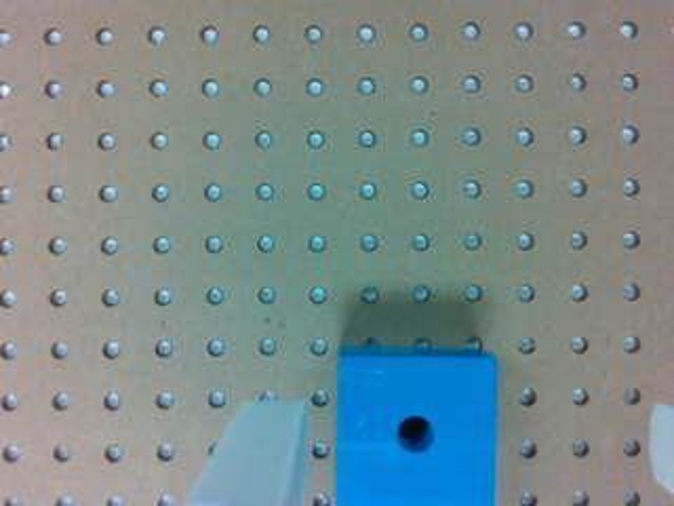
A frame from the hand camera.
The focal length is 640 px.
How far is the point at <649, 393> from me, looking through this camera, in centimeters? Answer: 31.9 centimeters
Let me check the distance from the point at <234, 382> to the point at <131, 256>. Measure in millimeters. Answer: 79 millimeters
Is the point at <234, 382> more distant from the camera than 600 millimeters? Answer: no
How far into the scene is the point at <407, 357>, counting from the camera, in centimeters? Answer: 29.2 centimeters
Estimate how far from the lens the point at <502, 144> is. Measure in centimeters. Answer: 31.7 centimeters
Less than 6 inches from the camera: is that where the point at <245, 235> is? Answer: no
